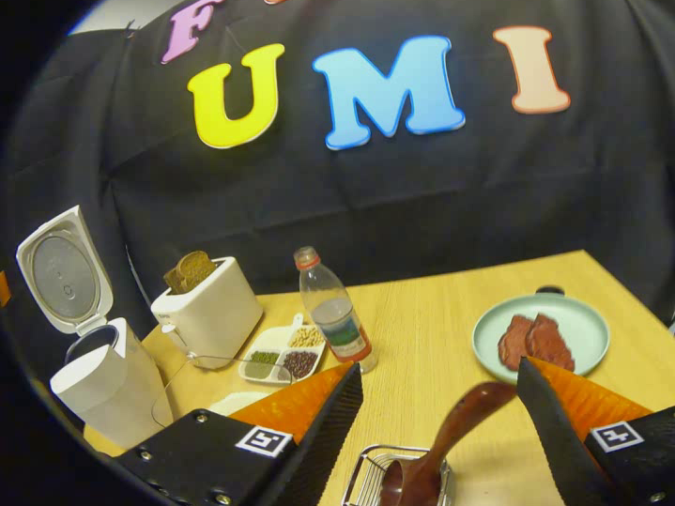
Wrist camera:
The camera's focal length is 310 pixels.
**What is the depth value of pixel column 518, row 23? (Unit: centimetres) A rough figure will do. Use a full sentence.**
The distance between the lens and pixel column 518, row 23 is 44 centimetres.

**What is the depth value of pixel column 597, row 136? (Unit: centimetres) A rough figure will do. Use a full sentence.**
The distance between the lens and pixel column 597, row 136 is 47 centimetres.

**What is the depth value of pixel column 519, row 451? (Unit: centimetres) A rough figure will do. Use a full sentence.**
The distance between the lens and pixel column 519, row 451 is 20 centimetres.

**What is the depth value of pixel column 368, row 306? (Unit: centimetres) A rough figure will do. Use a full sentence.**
The distance between the lens and pixel column 368, row 306 is 59 centimetres.

